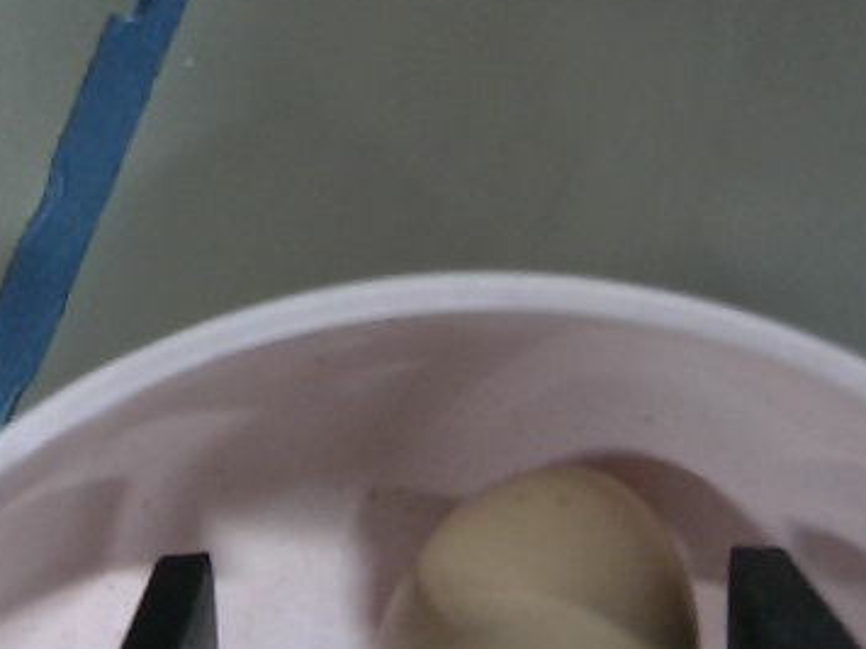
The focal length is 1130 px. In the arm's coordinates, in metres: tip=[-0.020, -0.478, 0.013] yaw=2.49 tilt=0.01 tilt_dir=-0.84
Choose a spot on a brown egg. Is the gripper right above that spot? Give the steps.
Brown egg: at (536, 647)
Where the gripper would land: (466, 603)
Gap right in the image ≈ 0.010 m
Gap up in the image ≈ -0.003 m
Image right, in the arm's axes = (cos(yaw), sin(yaw)) = (cos(2.49), sin(2.49)) = (-0.795, 0.606)
Image up, in the arm's axes = (-sin(yaw), cos(yaw)) = (-0.606, -0.795)
Move = gap right · image right + gap up · image up = 0.010 · (-0.795, 0.606) + (-0.003) · (-0.606, -0.795) = (-0.006, 0.008) m
New position = tip + move = (-0.020, -0.478) + (-0.006, 0.008) = (-0.026, -0.470) m
Distance to move = √((-0.006)² + 0.008²) = 0.010 m
Lined up (within 0.02 m)? 0.010 < 0.02, so yes
